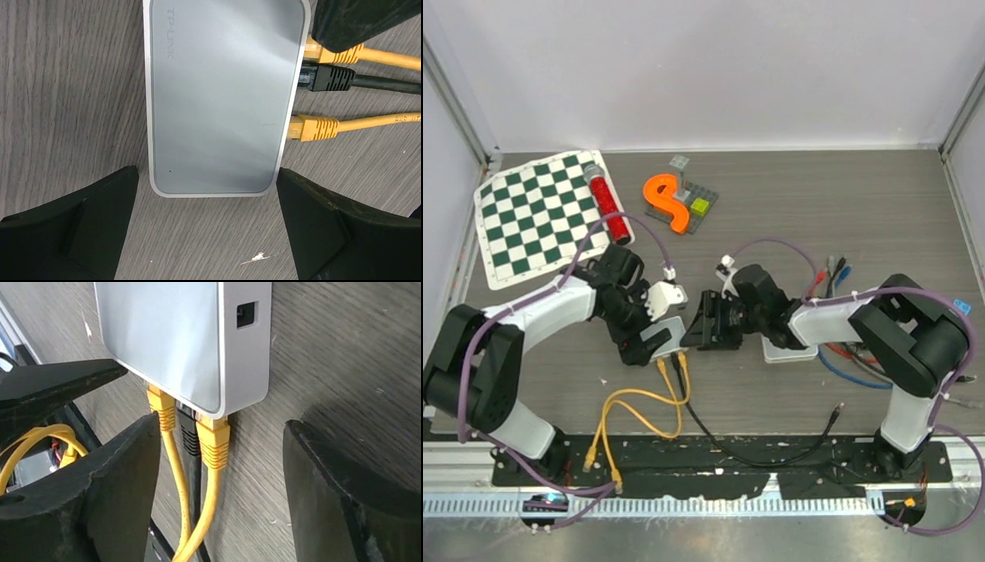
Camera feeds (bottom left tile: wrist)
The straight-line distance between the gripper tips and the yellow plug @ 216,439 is 0.022 meters.
